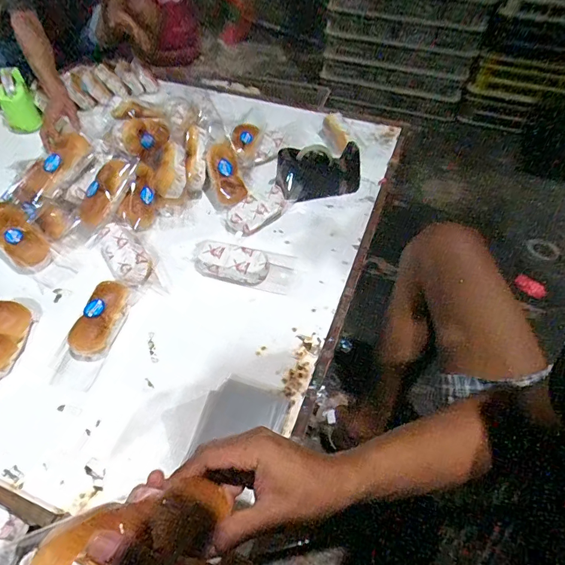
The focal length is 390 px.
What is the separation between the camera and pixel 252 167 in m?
0.971

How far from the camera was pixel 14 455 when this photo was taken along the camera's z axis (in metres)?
0.576

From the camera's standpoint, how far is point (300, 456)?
0.335 m

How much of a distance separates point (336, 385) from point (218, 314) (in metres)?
0.251

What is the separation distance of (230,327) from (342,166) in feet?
1.532

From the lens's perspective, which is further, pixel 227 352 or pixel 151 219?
pixel 151 219

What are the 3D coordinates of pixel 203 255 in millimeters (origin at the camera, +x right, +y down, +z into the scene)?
(-154, -53, 765)

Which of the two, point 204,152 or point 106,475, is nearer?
point 106,475

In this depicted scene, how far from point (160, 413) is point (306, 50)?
1487mm

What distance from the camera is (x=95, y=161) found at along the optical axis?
82.0 centimetres

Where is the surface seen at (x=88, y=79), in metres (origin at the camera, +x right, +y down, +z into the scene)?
(-0.596, -0.624, 1.207)

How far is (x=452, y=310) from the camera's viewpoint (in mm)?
610

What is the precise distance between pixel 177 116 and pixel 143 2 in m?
1.103

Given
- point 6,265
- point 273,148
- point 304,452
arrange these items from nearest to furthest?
1. point 304,452
2. point 6,265
3. point 273,148

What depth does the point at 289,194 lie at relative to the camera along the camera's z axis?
94.4 centimetres

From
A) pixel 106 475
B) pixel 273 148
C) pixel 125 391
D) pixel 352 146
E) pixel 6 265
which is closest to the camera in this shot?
pixel 106 475

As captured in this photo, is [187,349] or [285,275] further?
[285,275]

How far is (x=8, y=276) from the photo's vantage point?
0.775 metres

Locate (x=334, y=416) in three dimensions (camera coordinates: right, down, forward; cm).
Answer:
(8.4, 21.6, 63.2)

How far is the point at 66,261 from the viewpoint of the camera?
2.650 feet

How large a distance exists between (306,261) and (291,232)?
3.40 inches

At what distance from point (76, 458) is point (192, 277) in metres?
0.363

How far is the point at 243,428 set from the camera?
62.1 centimetres
